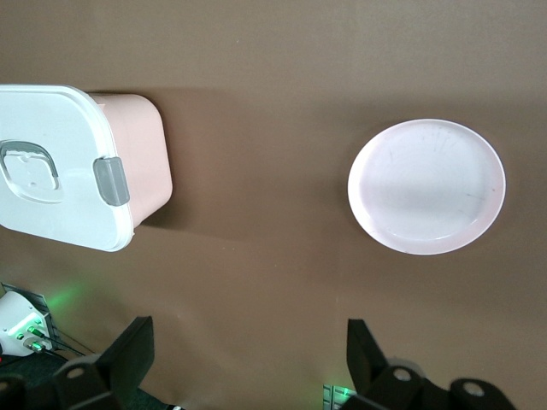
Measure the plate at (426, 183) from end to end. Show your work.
Real size ≈ 18.2 cm
Edges: (426, 119), (426, 254)
Size in pixels = 254 − 119 = 135 px
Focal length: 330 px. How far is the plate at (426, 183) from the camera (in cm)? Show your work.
Distance = focal length × real size ÷ size in pixels = 330 × 18.2 ÷ 135 = 44.5 cm
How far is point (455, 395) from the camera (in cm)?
9.5
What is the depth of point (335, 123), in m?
0.445
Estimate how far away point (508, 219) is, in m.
0.411
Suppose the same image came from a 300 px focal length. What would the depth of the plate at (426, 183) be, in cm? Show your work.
Distance = focal length × real size ÷ size in pixels = 300 × 18.2 ÷ 135 = 40.4 cm
